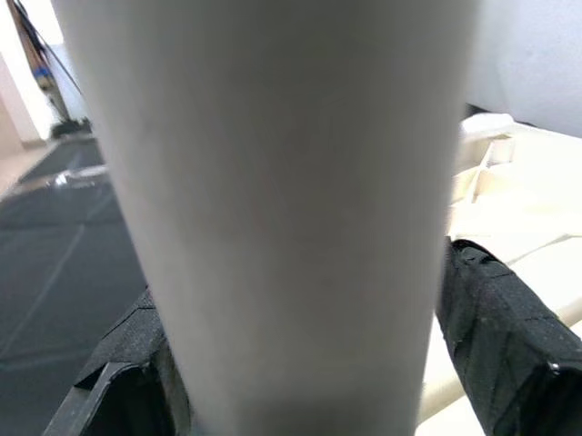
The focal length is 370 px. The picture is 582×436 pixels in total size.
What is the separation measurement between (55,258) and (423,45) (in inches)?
17.74

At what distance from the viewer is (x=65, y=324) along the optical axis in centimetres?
31.0

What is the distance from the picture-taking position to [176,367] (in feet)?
0.220

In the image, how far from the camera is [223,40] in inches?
1.43

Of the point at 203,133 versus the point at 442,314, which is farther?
the point at 442,314

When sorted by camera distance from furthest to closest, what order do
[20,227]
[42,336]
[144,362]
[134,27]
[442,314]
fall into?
[20,227] → [42,336] → [442,314] → [144,362] → [134,27]

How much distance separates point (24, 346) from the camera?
293 millimetres

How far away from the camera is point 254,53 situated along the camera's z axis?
0.037 m

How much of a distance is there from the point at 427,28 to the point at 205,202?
3.2 centimetres

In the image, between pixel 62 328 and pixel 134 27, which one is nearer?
pixel 134 27

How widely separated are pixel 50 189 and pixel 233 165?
0.617 meters

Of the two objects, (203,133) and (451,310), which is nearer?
(203,133)

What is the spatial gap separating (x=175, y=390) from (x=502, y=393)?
0.059 metres

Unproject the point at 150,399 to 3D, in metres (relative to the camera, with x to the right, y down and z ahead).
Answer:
(-0.024, 0.032, 0.063)

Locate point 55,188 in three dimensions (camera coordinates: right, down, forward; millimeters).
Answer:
(-351, -35, 550)

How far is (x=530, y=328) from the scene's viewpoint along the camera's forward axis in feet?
0.201

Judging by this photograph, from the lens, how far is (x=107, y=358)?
6.1 cm

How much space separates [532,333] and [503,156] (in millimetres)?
447

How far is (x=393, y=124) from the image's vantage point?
0.043m

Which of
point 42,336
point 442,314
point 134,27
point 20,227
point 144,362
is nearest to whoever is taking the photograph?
point 134,27

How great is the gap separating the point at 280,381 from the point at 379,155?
0.037 m

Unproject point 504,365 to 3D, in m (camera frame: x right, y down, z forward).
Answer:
(0.038, 0.027, 0.064)

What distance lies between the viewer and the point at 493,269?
0.076 meters
